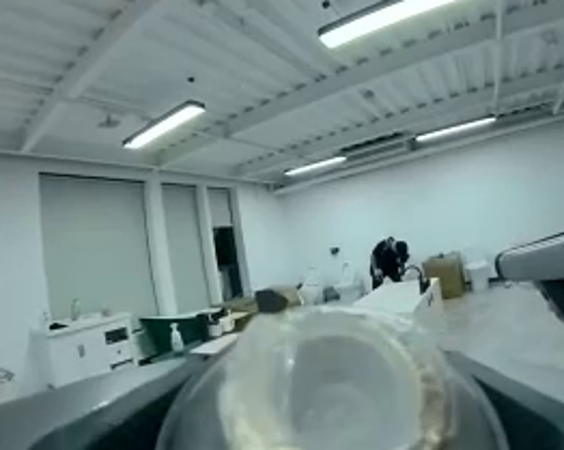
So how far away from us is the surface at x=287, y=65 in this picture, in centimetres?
283.5 cm

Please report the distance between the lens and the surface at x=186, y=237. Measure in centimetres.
542.4 cm

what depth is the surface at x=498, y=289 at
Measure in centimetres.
462.1 cm

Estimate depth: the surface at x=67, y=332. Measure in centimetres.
309.5 cm

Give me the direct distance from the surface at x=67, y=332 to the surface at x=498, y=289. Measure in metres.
5.988 m

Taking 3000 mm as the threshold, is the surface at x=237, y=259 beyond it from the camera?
yes

